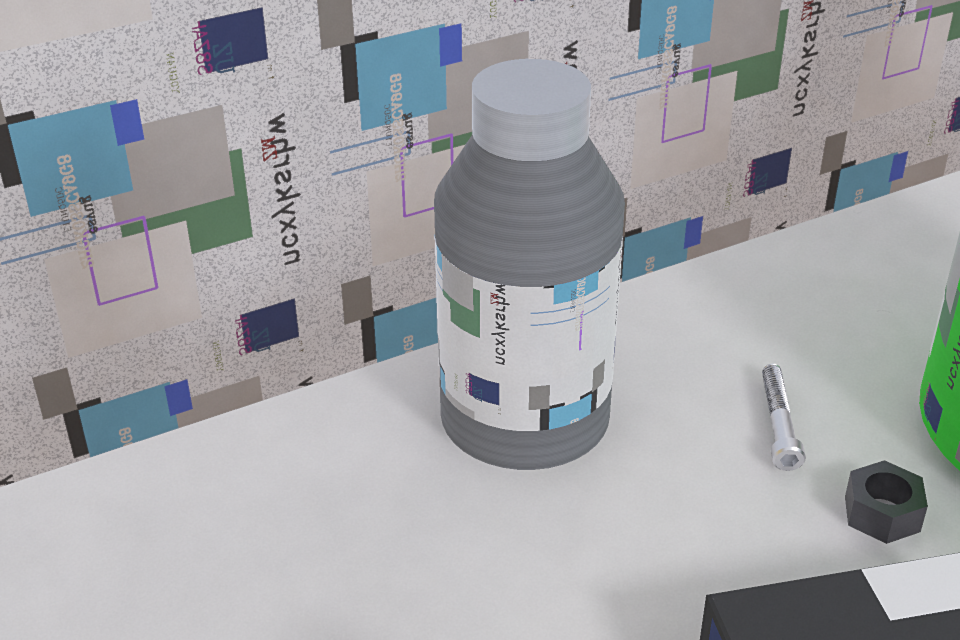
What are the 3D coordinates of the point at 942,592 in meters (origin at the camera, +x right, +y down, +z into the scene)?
(0.107, 0.063, 0.314)

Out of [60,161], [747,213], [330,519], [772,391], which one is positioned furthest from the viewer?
[747,213]

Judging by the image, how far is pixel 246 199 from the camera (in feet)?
2.395

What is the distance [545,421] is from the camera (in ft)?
1.229

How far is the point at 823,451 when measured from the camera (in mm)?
391

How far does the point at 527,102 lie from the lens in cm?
33.3

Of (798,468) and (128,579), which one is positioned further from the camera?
(798,468)

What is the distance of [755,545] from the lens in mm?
362

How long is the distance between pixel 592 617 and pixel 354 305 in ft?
1.585

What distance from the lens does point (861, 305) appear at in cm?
44.7

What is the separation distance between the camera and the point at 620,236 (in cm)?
35.8

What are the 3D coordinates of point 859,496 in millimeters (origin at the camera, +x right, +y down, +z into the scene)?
(102, 47, 362)

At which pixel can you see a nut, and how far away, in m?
[892,490], 0.372 m

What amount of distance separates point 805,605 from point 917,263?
0.192 metres

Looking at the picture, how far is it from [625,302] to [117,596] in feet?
0.623

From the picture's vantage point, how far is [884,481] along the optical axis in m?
0.371

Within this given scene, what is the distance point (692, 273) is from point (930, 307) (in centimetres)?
7.9

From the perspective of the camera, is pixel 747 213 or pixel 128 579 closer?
pixel 128 579
